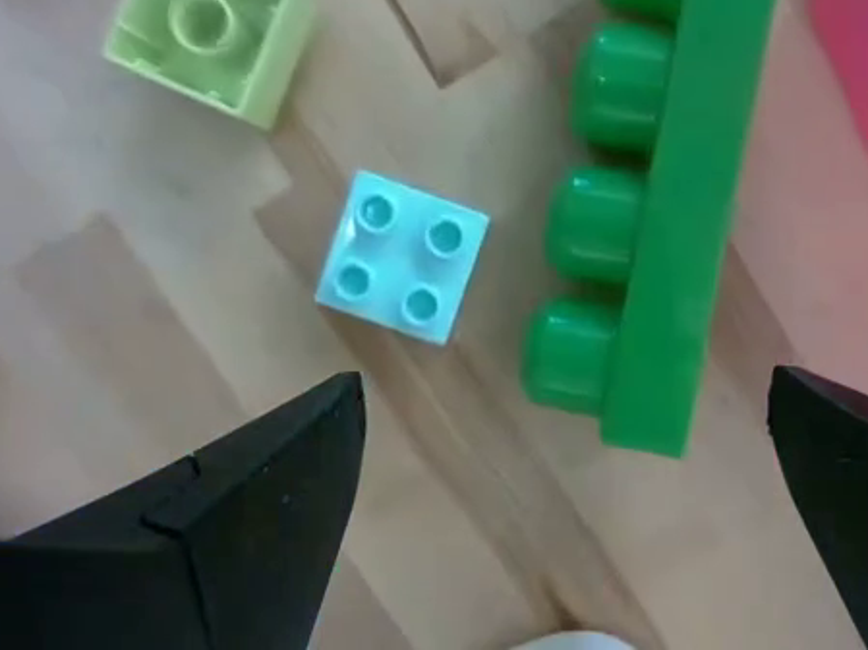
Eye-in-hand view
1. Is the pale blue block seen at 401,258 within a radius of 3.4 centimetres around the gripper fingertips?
No
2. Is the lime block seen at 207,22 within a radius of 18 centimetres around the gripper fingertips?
Yes
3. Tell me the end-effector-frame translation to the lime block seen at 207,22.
Left: 7.9 centimetres, up: 6.4 centimetres and forward: 5.2 centimetres
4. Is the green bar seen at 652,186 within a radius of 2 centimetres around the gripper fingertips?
No
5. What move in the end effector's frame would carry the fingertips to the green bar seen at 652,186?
Right: 1.7 centimetres, up: 3.1 centimetres and forward: 3.8 centimetres
